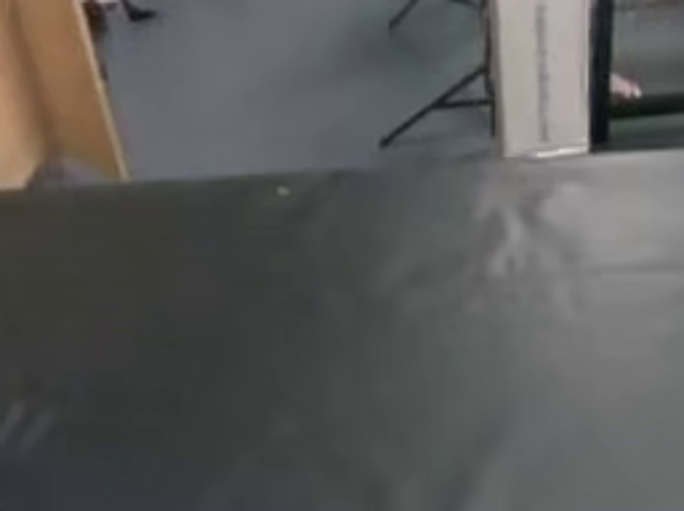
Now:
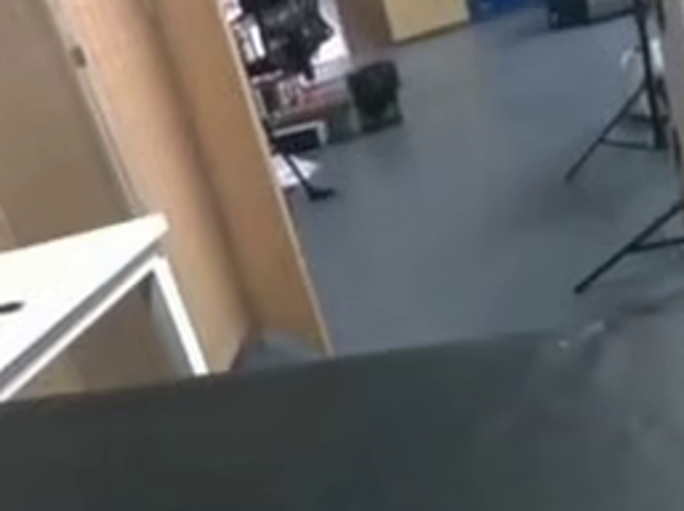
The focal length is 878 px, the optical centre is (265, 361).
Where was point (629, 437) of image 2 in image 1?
[319, 296]
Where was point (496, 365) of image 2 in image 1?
[210, 208]
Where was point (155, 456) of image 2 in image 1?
out of view
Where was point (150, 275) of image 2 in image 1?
out of view
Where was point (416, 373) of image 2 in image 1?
[127, 211]
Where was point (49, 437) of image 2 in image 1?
out of view
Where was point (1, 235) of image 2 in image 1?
out of view
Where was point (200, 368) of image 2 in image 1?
out of view
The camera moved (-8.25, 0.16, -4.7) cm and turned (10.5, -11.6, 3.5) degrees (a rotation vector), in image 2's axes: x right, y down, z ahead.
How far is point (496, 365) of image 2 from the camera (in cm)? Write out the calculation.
Match in image 1: (210, 208)
Lens distortion: small
With the camera's turn undone = (210, 208) rotated by (-10.5, 11.6, -3.5) degrees = (384, 369)
Disparity in x = 384 − 496 = -112 px
Pixels from centre = 384 − 265 = 119 px
Depth = (focal length × move right − pixels from centre × move ahead) ÷ disparity = (878 × (-8.25) − 119 × (-4.7)) ÷ (-112) = (-7243.5 − (-559.3)) ÷ (-112) = -6684.2 ÷ (-112) = 59.7 cm
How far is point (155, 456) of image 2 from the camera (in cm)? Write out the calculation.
Match in image 1: out of view, so can't triangulate
Depth ≈ 64.6 cm
